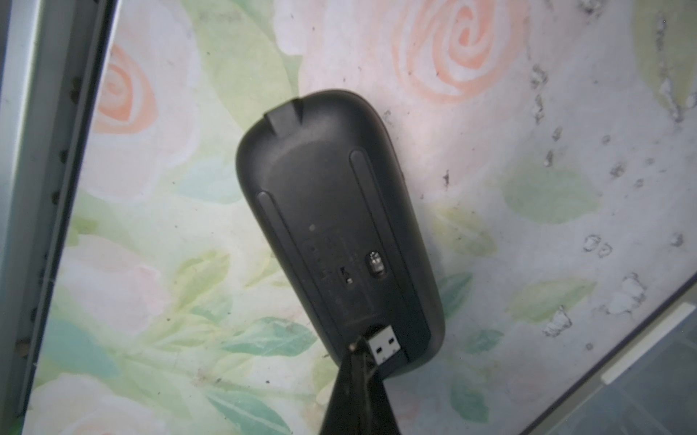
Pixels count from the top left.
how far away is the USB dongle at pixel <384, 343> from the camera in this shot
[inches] Approx. 3.8 in.
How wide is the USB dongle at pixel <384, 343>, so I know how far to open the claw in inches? Approx. 0.4 in.
